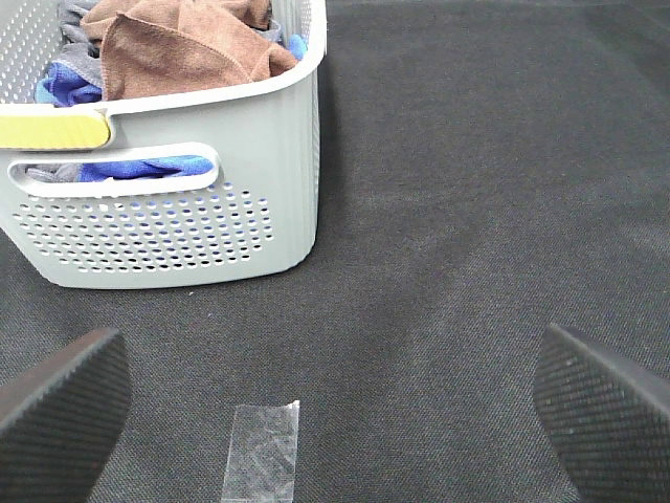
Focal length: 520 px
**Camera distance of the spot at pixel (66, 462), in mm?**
94 mm

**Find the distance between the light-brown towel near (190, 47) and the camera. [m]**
0.442 m

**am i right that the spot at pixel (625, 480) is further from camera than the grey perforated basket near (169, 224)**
Nope

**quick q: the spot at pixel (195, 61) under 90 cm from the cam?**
Yep

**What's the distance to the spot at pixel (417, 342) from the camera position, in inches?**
15.5 in

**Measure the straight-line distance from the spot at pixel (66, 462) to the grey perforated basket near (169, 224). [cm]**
27.4 cm

